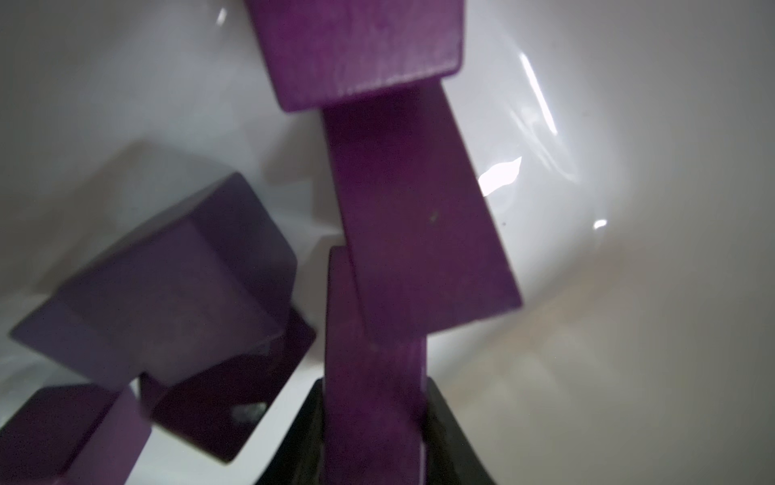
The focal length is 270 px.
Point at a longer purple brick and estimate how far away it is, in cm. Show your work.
Pixel: (343, 49)
Endpoints: (263, 55), (461, 55)
Apparent span = 461 − 263 = 198 px
True span ≈ 2.8 cm
Depth = focal length × true span / apparent span = 270 × 2.8 / 198 = 3.8 cm
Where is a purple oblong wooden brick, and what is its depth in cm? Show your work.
Pixel: (372, 379)
Endpoints: (325, 365), (425, 365)
Apparent span = 425 − 325 = 100 px
True span ≈ 2.8 cm
Depth = focal length × true span / apparent span = 270 × 2.8 / 100 = 7.6 cm
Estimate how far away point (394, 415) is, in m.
0.075
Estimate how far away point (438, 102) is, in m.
0.061
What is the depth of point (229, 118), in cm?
6.7
